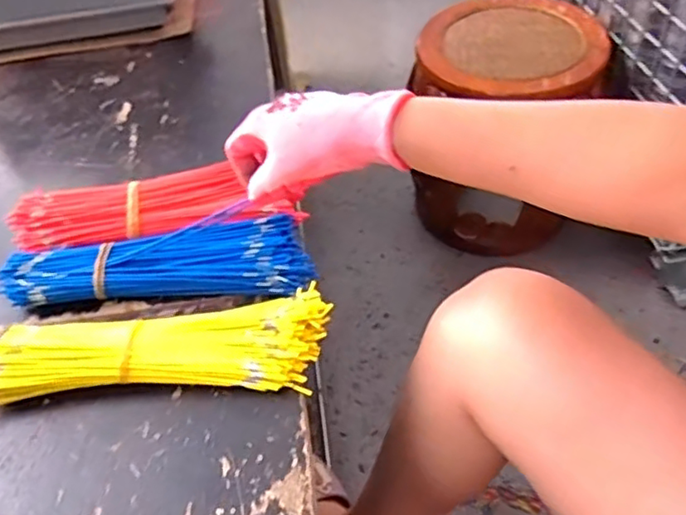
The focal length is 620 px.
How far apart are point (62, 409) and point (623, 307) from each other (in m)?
0.961

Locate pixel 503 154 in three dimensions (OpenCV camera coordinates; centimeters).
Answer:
(9.5, -6.1, 36.6)

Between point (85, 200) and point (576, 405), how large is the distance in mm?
435

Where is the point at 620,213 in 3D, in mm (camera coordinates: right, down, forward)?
(160, -25, 358)

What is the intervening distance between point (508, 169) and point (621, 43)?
0.801m

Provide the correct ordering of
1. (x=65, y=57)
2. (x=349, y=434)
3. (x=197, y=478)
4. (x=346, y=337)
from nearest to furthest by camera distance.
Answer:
(x=197, y=478)
(x=65, y=57)
(x=349, y=434)
(x=346, y=337)

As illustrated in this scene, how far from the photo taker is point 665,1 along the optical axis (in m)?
0.887

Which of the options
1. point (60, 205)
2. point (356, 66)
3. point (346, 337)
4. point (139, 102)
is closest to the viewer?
point (60, 205)

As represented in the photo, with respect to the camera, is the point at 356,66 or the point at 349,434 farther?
the point at 356,66

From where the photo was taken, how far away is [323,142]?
0.395 meters

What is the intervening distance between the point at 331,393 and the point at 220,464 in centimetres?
65.8

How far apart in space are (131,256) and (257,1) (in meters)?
0.476

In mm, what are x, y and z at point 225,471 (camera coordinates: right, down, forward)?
(-78, 141, 407)

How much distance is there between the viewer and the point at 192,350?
437mm

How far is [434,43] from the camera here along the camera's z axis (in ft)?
3.447

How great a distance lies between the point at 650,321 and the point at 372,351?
0.489 m

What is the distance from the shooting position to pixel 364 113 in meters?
0.388

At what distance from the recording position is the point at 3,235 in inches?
22.57

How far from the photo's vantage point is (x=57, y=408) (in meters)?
0.452

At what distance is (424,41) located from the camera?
3.478ft

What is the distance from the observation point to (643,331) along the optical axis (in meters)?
1.080

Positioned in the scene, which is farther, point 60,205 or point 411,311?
point 411,311

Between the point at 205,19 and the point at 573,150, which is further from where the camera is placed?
the point at 205,19
